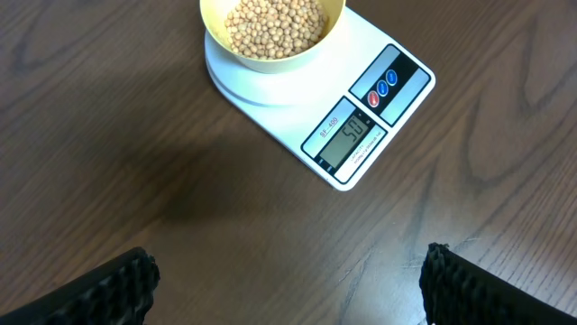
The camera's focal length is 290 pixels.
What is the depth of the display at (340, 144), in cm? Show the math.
Actual span ≈ 5.0 cm
Opposite edges: (327, 161), (361, 121)
Apparent span = √((361 − 327)² + (161 − 121)²) = 52 px
Distance from the camera = focal length × actual span ÷ apparent span = 290 × 5.0 ÷ 52 = 27.9 cm
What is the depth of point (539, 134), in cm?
28.6
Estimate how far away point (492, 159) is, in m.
0.28
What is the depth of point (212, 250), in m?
0.28
